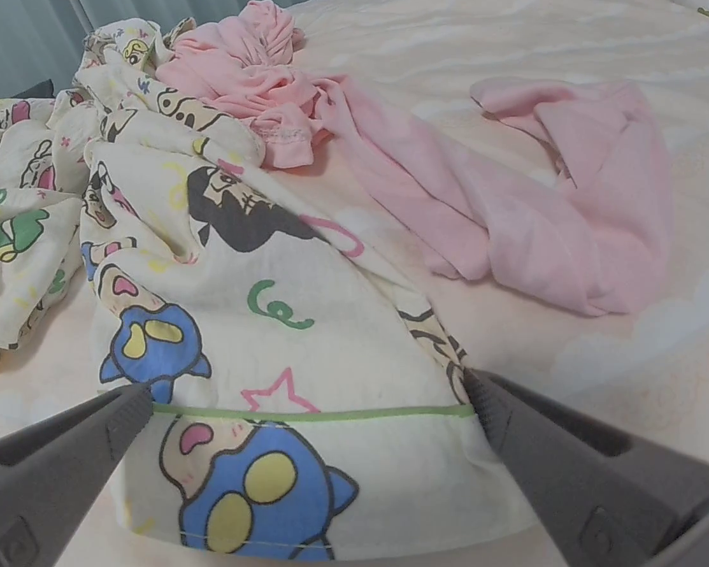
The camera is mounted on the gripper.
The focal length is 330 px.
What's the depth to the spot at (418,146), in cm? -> about 13.8 centimetres
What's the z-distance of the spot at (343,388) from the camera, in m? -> about 0.091 metres
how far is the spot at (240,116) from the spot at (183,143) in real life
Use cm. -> about 7.7 centimetres
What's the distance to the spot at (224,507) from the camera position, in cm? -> about 7.6 centimetres
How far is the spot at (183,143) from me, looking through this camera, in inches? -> about 4.2 inches
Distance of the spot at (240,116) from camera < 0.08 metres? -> no
